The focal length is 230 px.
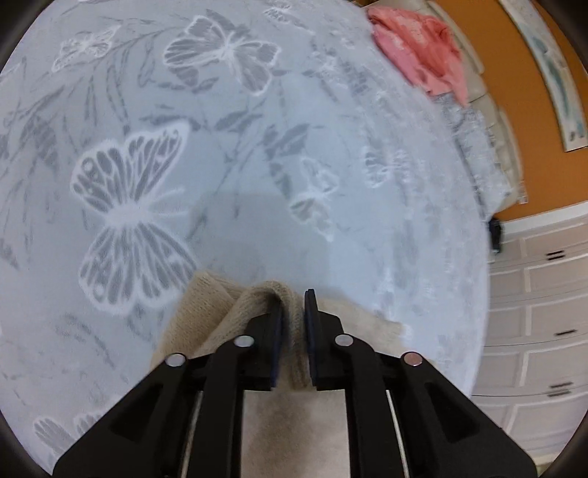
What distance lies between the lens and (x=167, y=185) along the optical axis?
11.7 cm

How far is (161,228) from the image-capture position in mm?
112

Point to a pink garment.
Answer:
[422,55]

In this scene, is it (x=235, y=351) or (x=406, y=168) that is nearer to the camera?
(x=235, y=351)

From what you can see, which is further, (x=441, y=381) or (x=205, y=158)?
(x=205, y=158)

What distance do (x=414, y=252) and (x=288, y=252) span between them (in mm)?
220

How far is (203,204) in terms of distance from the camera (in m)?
0.130

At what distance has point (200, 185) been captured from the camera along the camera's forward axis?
13.0cm

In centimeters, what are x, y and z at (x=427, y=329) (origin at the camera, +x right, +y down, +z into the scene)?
(21.6, 14.7, 29.4)

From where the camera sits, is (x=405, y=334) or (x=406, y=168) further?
(x=406, y=168)

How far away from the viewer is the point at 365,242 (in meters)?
0.220

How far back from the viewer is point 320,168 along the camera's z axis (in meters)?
0.200

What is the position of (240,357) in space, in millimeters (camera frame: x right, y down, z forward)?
(-17, 38, 64)

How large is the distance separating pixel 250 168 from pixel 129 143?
0.287 ft

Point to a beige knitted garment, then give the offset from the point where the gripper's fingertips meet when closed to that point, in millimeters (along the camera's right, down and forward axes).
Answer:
(205, 312), offset (-48, 6, -17)

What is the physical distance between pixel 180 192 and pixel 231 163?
42 mm

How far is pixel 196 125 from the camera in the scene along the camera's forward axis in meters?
0.133

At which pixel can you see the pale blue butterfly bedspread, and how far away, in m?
(257, 166), 0.158 m

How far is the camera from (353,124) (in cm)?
25.5

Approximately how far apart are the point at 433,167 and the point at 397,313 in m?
0.400
